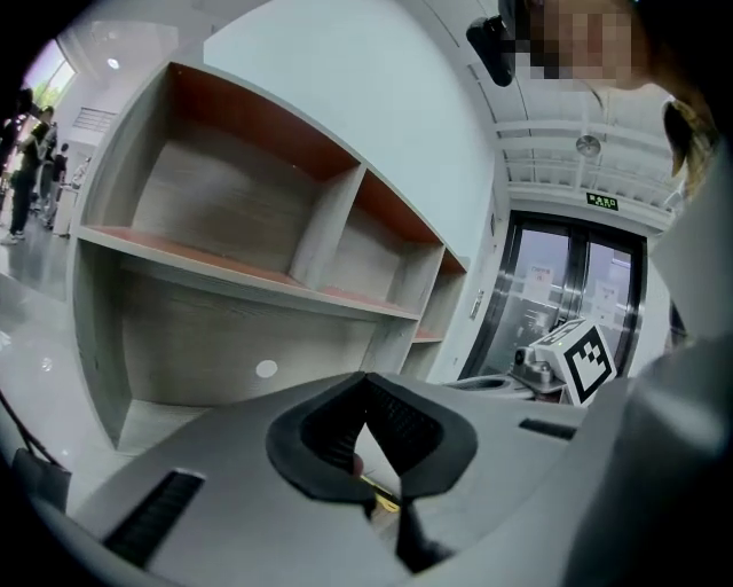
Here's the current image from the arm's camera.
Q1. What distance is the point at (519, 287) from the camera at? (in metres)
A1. ~1.799 metres

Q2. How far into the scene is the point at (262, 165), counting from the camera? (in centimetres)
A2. ~24.6 centimetres

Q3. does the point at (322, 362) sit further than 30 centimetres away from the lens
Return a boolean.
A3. True

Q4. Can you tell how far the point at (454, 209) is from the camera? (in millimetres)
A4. ~717 millimetres

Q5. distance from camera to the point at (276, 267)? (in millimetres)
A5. ~320 millimetres

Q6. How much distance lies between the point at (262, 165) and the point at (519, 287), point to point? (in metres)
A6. ~2.658 metres

